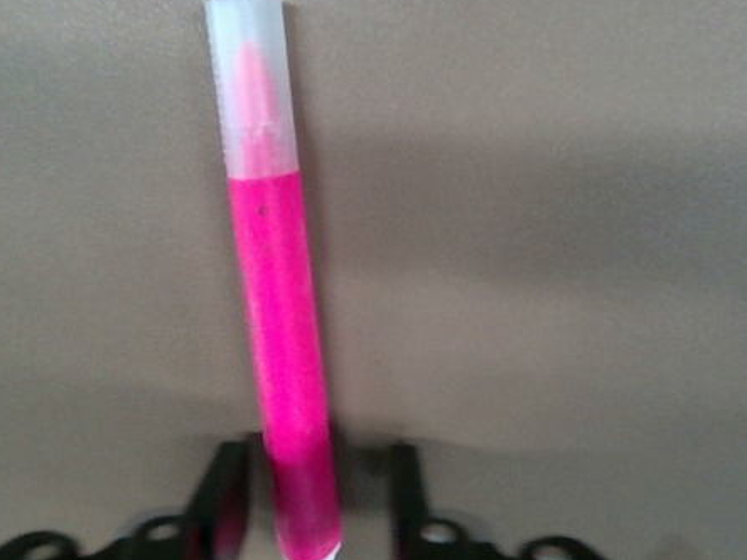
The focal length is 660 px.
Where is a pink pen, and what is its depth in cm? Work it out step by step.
Location: (247, 29)
Edges: (244, 288), (311, 281)
Span in pixels = √((311 − 244)² + (288 − 281)²) = 67 px
Physical span ≈ 1.4 cm
Distance = focal length × physical span / span in pixels = 660 × 1.4 / 67 = 13.8 cm
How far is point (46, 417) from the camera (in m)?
0.160
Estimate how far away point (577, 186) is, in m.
0.138
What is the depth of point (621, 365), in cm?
14.8
